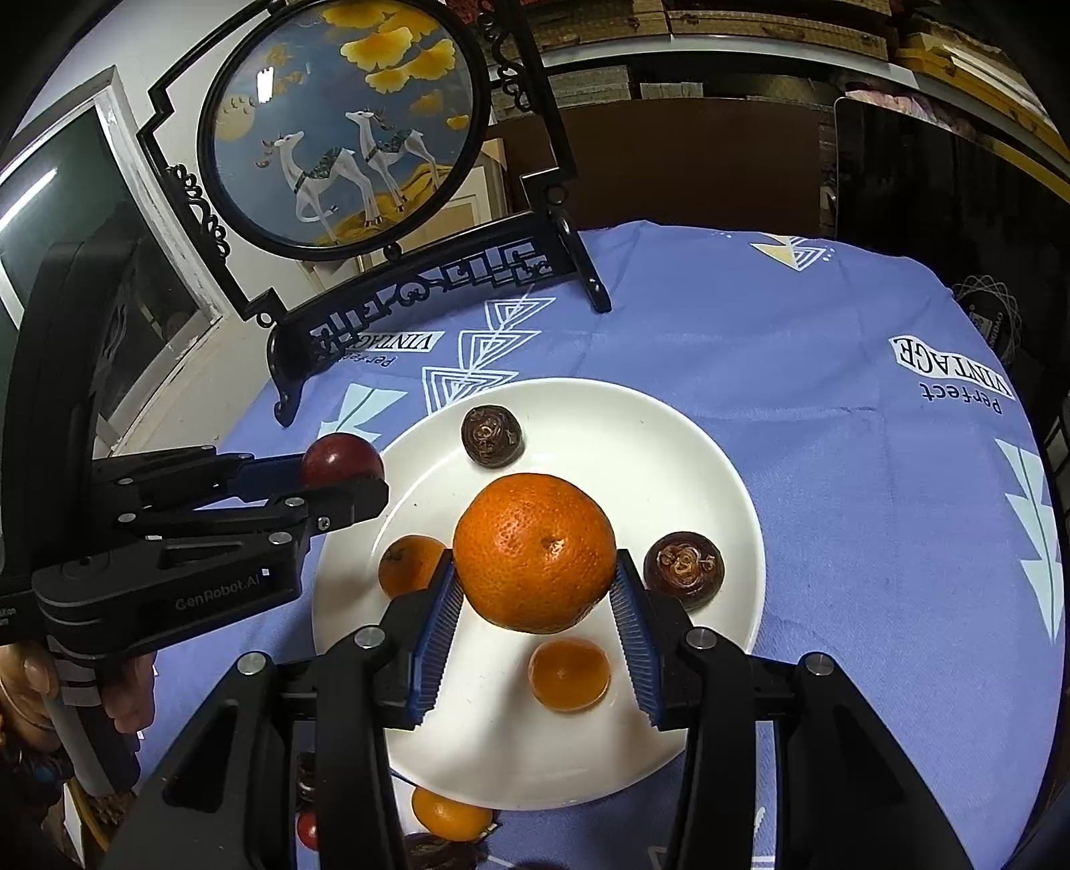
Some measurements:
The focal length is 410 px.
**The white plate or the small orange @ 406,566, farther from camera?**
small orange

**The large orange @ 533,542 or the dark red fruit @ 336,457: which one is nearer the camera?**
large orange

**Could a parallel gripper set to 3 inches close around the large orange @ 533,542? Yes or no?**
yes

